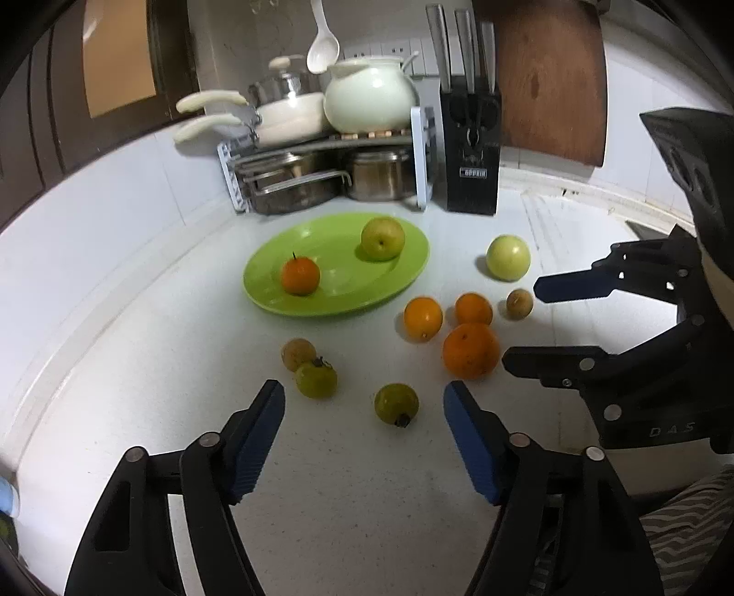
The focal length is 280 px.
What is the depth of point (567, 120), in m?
0.34
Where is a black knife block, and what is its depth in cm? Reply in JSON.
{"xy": [470, 146], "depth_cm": 34.2}
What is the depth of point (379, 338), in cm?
24.0
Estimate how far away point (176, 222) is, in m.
0.43
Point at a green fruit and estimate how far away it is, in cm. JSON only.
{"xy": [396, 402], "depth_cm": 16.6}
